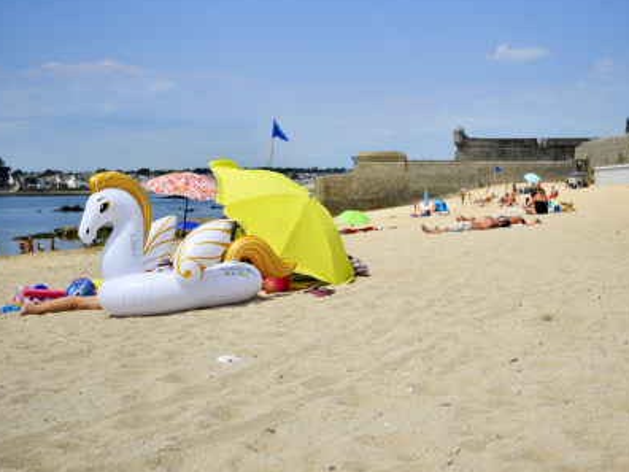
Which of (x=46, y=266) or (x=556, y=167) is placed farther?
(x=556, y=167)

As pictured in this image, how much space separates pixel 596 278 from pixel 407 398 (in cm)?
401

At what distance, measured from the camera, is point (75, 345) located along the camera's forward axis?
5.29 metres

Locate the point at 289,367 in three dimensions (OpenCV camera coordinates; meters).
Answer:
(-0.18, 0.99, 4.19)

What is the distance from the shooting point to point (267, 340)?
197 inches

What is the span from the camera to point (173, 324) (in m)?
5.86

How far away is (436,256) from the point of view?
9350 mm

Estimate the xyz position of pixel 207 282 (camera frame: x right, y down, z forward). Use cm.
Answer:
(-120, 52, 641)

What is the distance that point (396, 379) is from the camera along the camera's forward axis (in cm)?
378

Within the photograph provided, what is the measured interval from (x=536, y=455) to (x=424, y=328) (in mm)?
2349

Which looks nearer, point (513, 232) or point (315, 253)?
point (315, 253)

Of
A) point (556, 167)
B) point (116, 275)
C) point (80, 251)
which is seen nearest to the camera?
point (116, 275)

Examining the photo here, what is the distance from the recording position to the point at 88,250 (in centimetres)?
2269

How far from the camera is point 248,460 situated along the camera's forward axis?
2858 mm

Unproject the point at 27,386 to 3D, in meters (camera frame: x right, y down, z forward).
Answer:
(-2.05, 1.09, 4.20)

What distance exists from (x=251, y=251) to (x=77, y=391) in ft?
10.4

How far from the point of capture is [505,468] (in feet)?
8.33

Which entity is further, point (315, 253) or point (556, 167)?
point (556, 167)

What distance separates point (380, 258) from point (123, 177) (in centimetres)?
494

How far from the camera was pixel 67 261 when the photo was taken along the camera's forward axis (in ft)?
57.8

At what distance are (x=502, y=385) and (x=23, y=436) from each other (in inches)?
113

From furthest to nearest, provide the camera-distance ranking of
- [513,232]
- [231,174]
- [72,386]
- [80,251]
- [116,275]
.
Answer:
[80,251] → [513,232] → [231,174] → [116,275] → [72,386]

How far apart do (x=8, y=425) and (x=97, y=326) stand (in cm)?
253
